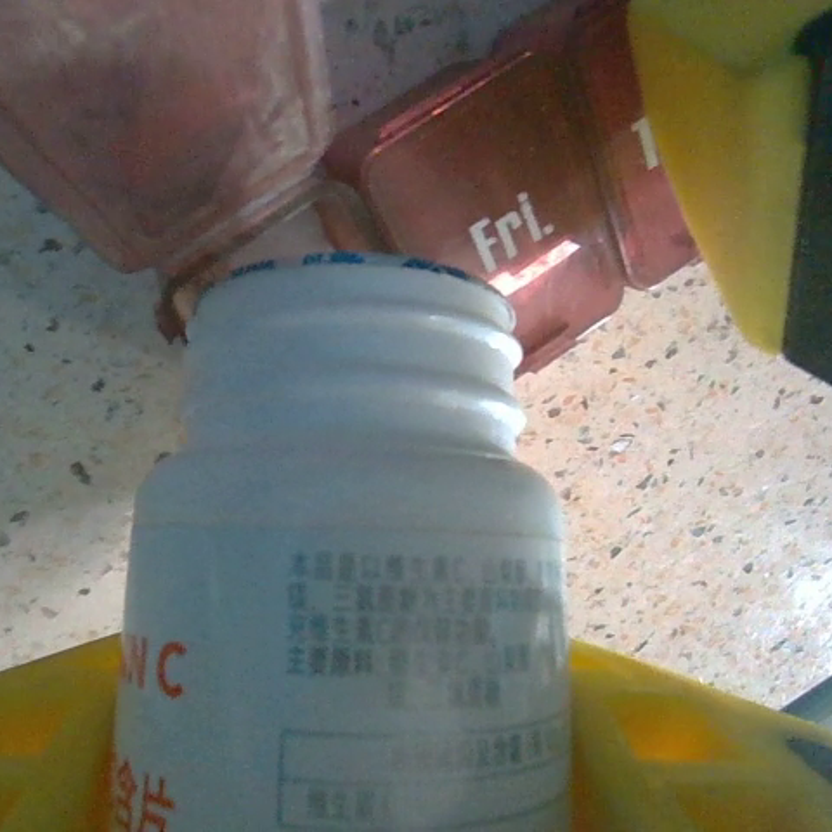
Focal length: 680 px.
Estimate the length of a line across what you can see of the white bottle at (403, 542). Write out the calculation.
Real span: about 4.3 cm
Opposite edges: (130, 542), (562, 542)
Apparent span = 562 - 130 = 432 px
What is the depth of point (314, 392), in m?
0.061
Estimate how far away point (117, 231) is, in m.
0.064
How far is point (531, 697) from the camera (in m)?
0.060
